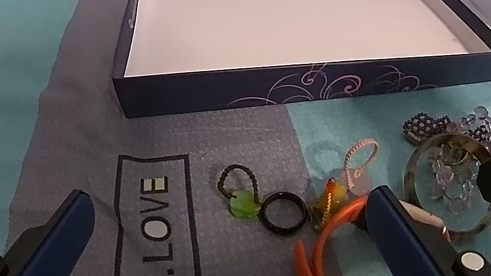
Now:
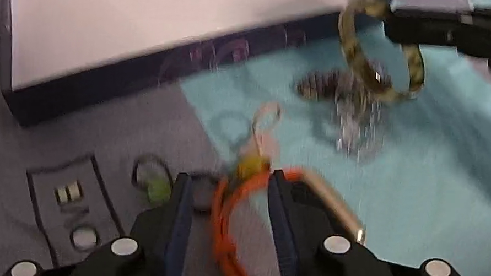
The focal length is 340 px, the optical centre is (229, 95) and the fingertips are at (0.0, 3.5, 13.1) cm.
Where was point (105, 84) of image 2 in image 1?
[215, 92]
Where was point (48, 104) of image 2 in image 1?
[155, 101]
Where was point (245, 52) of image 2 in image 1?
[357, 86]
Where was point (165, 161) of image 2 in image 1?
[255, 176]
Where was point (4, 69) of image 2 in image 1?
[120, 60]
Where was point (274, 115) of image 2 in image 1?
[369, 152]
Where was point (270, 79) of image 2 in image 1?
[376, 117]
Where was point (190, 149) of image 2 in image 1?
[283, 170]
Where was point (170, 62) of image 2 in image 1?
[282, 83]
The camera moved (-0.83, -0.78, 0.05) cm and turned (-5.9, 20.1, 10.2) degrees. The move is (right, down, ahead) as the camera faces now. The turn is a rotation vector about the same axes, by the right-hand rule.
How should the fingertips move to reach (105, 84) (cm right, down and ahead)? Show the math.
In image 1: (215, 92)
Lens distortion: too large to triangulate
Depth by eye ≈ 18.0 cm
Right of the camera ≈ -6.9 cm
Down from the camera ≈ -0.6 cm
From the fingertips = (right, down, depth) - fingertips = (-6.9, -0.6, 18.0) - (0.0, 3.5, 13.1) = (-6.9, -4.1, 4.9) cm
Between the fingers? no
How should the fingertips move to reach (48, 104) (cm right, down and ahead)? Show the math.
In image 1: (155, 101)
Lens distortion: too large to triangulate
Depth by eye ≈ 16.8 cm
Right of the camera ≈ -10.0 cm
Down from the camera ≈ 0.5 cm
From the fingertips = (right, down, depth) - fingertips = (-10.0, 0.5, 16.8) - (0.0, 3.5, 13.1) = (-10.0, -3.0, 3.7) cm
Between the fingers? no
